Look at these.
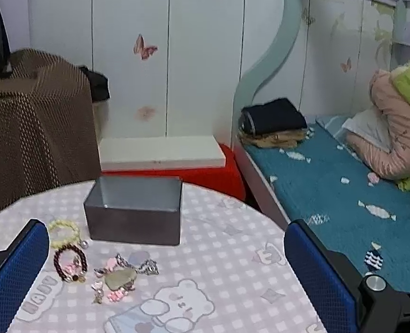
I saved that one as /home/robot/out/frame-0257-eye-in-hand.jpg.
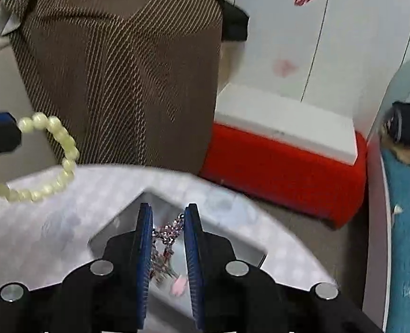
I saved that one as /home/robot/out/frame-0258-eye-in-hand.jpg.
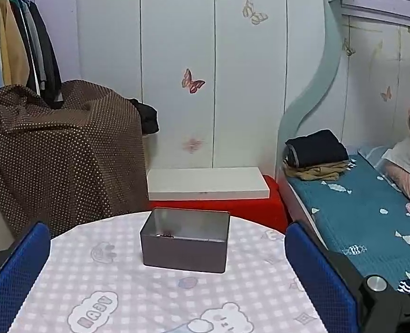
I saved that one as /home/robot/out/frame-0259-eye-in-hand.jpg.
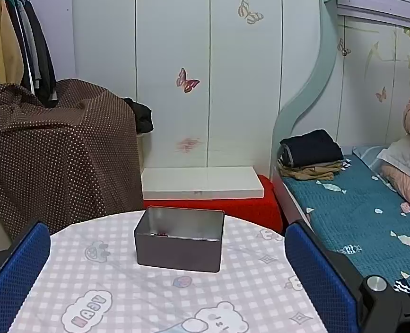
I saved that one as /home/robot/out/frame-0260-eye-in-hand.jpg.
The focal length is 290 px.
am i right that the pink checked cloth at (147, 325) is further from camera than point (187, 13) no
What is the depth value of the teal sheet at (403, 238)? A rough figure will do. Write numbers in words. three feet
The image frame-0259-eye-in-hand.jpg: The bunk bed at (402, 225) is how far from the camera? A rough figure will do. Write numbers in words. three feet
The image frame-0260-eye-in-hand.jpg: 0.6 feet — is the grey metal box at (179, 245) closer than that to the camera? no
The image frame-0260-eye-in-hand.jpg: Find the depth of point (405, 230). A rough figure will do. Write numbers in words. three feet
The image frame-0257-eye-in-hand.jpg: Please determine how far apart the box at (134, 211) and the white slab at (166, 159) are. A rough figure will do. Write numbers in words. three feet
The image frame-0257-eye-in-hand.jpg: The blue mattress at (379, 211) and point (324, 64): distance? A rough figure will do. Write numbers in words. three feet
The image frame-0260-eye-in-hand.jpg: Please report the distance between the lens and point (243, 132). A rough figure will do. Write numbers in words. five feet
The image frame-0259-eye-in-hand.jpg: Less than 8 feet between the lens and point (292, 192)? yes
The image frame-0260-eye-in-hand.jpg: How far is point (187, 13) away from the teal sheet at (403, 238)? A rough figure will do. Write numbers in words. five feet
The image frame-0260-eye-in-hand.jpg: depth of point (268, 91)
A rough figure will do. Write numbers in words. five feet
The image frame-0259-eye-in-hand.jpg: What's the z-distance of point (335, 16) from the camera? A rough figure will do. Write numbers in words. four feet
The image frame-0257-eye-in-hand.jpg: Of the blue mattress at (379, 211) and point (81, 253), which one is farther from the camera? the blue mattress at (379, 211)
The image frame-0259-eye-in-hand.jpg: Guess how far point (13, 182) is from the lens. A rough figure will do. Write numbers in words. three feet
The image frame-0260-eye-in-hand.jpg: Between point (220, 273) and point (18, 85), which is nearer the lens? point (220, 273)
